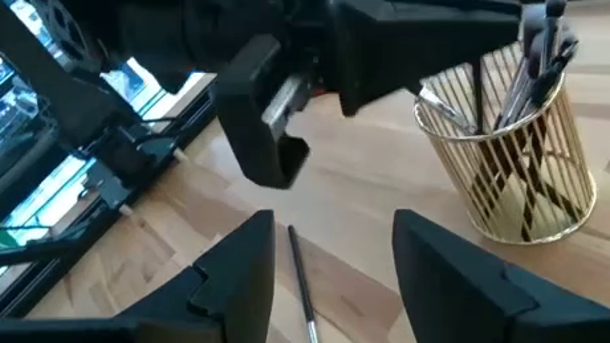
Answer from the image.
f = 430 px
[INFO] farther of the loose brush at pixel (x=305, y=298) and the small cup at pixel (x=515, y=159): the loose brush
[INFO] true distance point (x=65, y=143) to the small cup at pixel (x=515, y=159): 52 centimetres
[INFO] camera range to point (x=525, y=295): 7 centimetres
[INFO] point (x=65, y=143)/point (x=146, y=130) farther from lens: point (x=146, y=130)
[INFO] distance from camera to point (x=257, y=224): 9 centimetres
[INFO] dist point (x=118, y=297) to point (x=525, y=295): 49 centimetres
